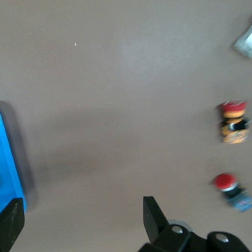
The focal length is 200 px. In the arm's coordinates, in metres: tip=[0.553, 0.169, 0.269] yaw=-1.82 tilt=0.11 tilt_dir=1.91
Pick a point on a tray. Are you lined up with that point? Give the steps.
Tray: pixel (6, 157)
Where the gripper would land: (102, 132)
Offset right in the picture ≈ -0.196 m
Offset up in the picture ≈ -0.047 m
Picture right, in the arm's axes = (cos(yaw), sin(yaw)) = (cos(-1.82), sin(-1.82)) = (-0.247, -0.969)
Picture up, in the arm's axes = (-sin(yaw), cos(yaw)) = (0.969, -0.247)
Move = offset right × picture right + offset up × picture up = -0.196 × (-0.247, -0.969) + (-0.047) × (0.969, -0.247) = (0.003, 0.202) m
New position = tip + move = (0.553, 0.169) + (0.003, 0.202) = (0.556, 0.371) m
Length of the move = √(0.003² + 0.202²) = 0.202 m
Lined up (within 0.02 m)? 0.202 ≥ 0.02, so no
